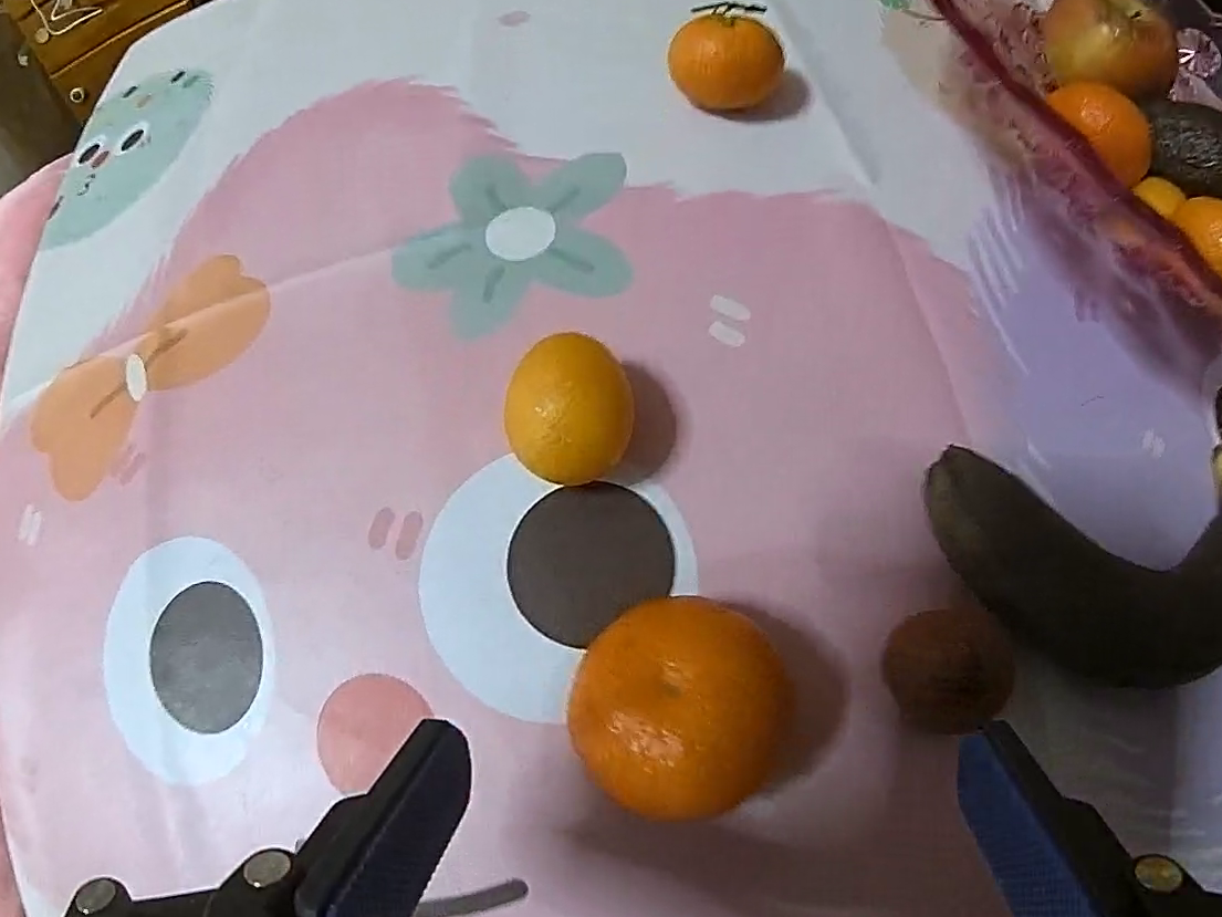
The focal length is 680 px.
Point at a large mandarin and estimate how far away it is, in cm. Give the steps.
Pixel: (678, 708)
Opposite edges: (593, 780), (769, 639)
Apparent span = sqrt((769 - 593)^2 + (780 - 639)^2) = 226 px
Real span: about 4.5 cm
Depth = focal length * real span / apparent span = 680 * 4.5 / 226 = 13.5 cm
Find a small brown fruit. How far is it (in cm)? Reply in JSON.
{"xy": [949, 669], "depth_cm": 14.2}
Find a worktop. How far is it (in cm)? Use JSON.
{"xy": [822, 374], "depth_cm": 18.4}
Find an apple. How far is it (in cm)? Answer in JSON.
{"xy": [1109, 37], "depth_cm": 17.9}
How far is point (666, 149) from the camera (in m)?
0.198
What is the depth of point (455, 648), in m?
0.156
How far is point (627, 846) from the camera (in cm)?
15.0
